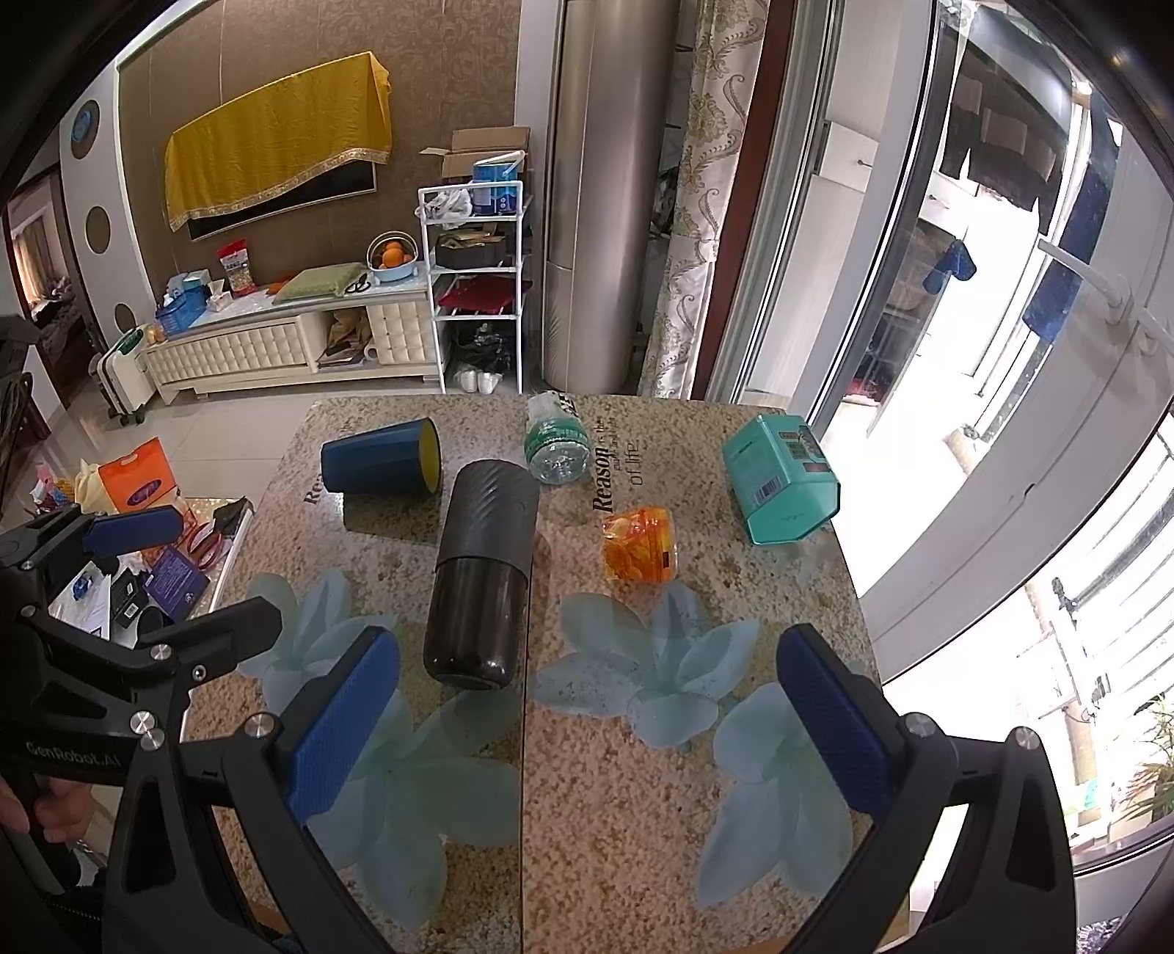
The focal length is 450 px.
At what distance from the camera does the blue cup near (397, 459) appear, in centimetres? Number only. 39.3
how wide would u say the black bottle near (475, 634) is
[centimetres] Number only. 7.1
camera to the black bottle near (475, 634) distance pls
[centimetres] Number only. 29.3
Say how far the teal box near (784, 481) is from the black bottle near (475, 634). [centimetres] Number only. 28.0
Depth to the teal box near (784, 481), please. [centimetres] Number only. 36.6
